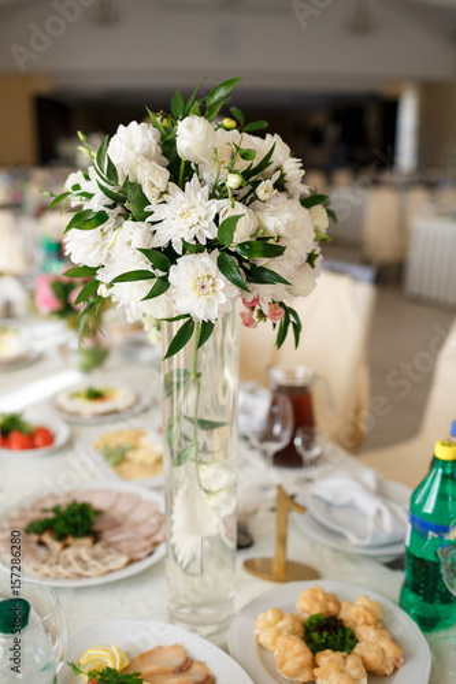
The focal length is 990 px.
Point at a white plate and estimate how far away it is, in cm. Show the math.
Location: (340, 539)
Edges: (293, 517), (396, 557)
Span in pixels = sqrt((396 - 293)**2 + (557 - 517)**2) = 110 px
Physical span ~ 19.5 cm
Depth = focal length * physical span / span in pixels = 990 * 19.5 / 110 = 175.5 cm
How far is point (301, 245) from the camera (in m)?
1.407
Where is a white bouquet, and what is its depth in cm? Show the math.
Location: (193, 220)
Edges: (54, 199), (325, 240)
Span in pixels = sqrt((325 - 54)**2 + (240 - 199)**2) = 274 px
Physical span ~ 38.1 cm
Depth = focal length * physical span / span in pixels = 990 * 38.1 / 274 = 137.7 cm
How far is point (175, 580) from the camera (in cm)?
152.2
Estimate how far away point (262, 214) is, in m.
1.376
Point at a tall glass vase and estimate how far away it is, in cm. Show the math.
Location: (201, 476)
Edges: (199, 326), (199, 632)
Span in pixels = 632 - 326 = 306 px
Physical span ~ 46.4 cm
Depth = focal length * physical span / span in pixels = 990 * 46.4 / 306 = 150.1 cm
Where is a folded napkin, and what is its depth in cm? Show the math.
Location: (360, 506)
Edges: (308, 490), (406, 520)
Span in pixels = sqrt((406 - 308)**2 + (520 - 490)**2) = 102 px
Physical span ~ 18.7 cm
Depth = focal length * physical span / span in pixels = 990 * 18.7 / 102 = 181.5 cm
